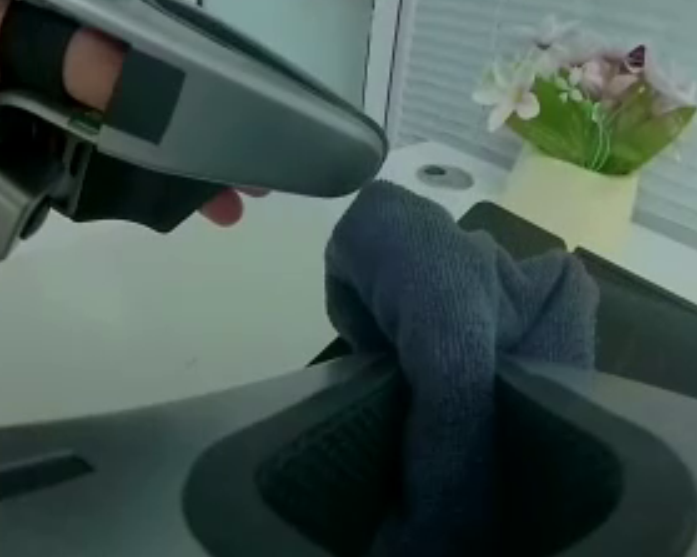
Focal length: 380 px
Question: Does the phone at [660, 318] lie farther from the camera than the spot at [540, 81]? (Y/N)
Answer: N

Question: Which one is less deep in the scene, the spot at [321, 450] or the spot at [520, 355]?
Answer: the spot at [321, 450]

Question: Find the distance between the dark blue cloth at [438, 298] and the spot at [500, 295]. Roughly is fine.
Answer: 2 centimeters

Question: At what distance from the camera does the dark blue cloth at [438, 298] appear? Roughly is fine.
Answer: 10 centimeters

